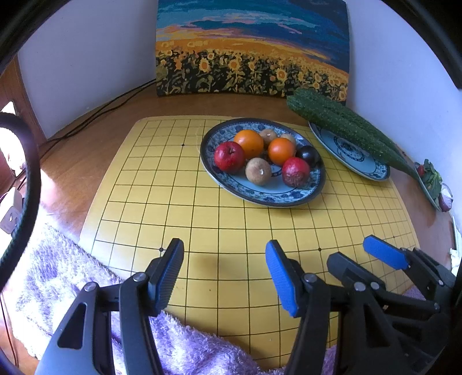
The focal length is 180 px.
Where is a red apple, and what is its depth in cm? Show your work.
Position in the image: (230, 156)
Edges: (218, 145), (240, 168)
Apparent span = √((240 − 218)² + (168 − 145)²) = 32 px
Actual span ≈ 3.0 cm
Depth = focal length × actual span ÷ apparent span = 180 × 3.0 ÷ 32 = 16.9 cm
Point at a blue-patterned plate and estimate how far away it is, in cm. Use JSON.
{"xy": [275, 194], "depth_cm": 17.1}
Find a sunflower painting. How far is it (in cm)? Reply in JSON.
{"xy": [262, 47], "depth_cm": 27.3}
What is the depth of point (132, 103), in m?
0.302
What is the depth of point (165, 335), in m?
0.089
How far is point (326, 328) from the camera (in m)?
0.040
